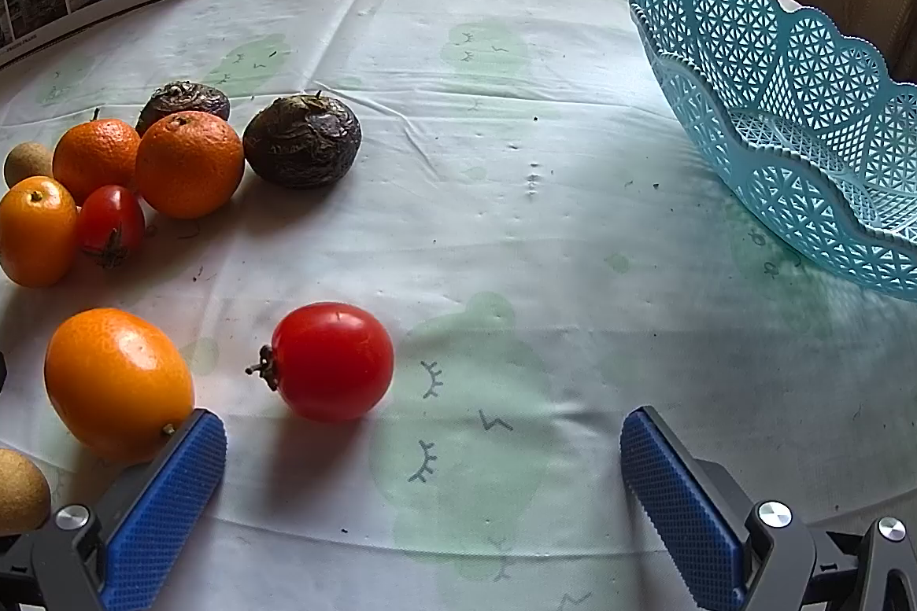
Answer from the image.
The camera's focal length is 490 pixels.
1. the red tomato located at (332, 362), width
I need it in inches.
1.1 inches.
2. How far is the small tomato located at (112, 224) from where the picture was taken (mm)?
133 millimeters.
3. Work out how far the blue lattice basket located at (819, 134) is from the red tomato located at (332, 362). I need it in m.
0.276 meters.
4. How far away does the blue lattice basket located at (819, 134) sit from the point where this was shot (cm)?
19.1 centimeters.
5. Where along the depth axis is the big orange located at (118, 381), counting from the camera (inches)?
3.5 inches.
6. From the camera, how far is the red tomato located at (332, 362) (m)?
0.101 meters.
